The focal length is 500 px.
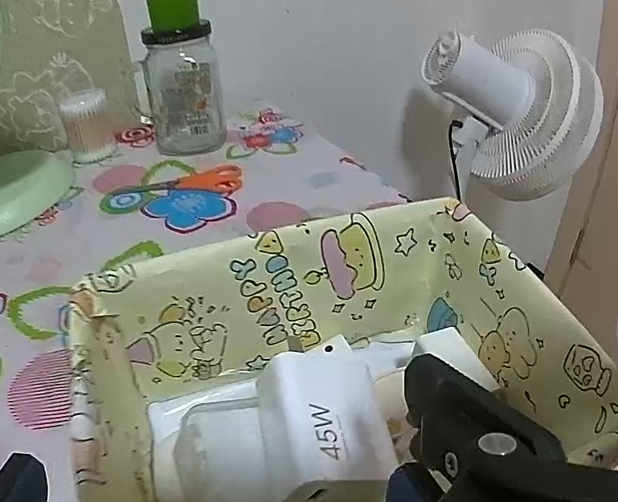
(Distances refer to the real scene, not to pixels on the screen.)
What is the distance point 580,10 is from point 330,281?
1.128 meters

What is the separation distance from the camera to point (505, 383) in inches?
8.66

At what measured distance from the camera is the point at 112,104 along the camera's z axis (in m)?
0.576

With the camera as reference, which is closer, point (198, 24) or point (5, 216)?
point (5, 216)

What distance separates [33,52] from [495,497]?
61.9 centimetres

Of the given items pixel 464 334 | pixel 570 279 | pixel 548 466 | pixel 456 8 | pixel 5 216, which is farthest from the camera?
pixel 570 279

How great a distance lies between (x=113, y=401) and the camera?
0.583 feet

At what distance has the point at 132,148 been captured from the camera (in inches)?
21.44

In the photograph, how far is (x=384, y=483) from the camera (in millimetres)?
164

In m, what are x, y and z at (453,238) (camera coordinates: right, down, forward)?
(0.076, -0.008, 0.251)

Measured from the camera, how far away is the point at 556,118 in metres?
0.629

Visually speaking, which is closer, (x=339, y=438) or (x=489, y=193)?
(x=339, y=438)

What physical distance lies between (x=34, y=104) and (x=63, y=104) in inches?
2.82

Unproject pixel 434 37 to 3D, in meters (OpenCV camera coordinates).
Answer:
(0.229, -0.373, 0.790)

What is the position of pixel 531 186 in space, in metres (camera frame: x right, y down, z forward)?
(0.338, -0.105, 0.692)

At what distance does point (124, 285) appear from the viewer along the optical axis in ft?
0.657

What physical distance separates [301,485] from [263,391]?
4.7 centimetres

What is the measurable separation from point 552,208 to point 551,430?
1.271 metres

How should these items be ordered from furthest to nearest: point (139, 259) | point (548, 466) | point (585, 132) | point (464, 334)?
point (585, 132), point (139, 259), point (464, 334), point (548, 466)

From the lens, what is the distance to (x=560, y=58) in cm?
63.5

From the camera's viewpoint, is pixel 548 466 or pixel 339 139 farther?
pixel 339 139

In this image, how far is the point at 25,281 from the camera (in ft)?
1.155

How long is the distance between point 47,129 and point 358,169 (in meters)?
0.384
